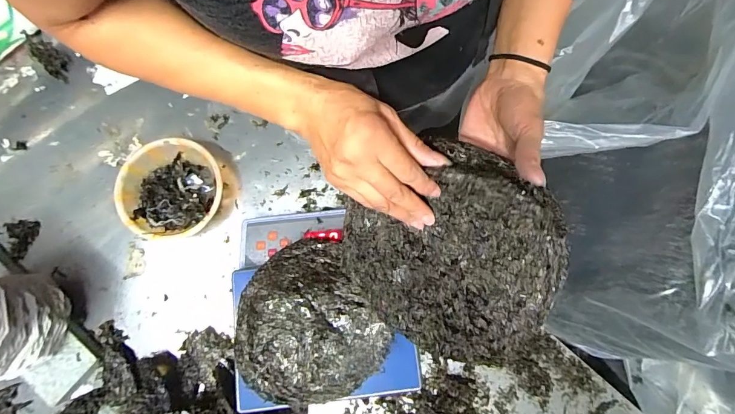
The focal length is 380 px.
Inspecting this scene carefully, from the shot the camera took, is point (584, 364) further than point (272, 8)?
Yes

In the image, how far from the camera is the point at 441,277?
0.359 m

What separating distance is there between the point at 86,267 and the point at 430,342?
69.7cm

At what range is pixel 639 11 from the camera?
0.504 m

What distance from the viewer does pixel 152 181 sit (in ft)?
2.341

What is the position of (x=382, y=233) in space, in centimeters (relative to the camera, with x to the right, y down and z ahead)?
(1.5, 2.6, 38.1)

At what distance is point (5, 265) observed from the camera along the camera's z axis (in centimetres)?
69.4

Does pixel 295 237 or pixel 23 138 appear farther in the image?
pixel 23 138

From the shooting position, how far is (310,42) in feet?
0.832

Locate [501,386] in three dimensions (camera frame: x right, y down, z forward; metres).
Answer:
(0.240, 0.321, 0.688)

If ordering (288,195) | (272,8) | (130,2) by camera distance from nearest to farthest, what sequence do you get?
(272,8) → (130,2) → (288,195)

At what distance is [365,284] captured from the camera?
401mm

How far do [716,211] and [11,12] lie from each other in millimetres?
1221

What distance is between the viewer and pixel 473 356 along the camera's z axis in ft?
1.137

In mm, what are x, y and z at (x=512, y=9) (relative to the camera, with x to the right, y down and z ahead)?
(137, -188, 352)

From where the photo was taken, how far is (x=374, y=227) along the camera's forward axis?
382 millimetres

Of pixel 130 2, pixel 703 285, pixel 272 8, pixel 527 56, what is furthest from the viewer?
pixel 703 285

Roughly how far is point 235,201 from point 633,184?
72.4cm

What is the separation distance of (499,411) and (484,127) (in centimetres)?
54.3

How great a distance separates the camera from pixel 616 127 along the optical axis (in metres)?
0.453

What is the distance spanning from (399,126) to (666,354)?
1.754 feet

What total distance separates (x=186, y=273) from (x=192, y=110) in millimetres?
323

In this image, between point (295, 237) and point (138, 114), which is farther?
point (138, 114)
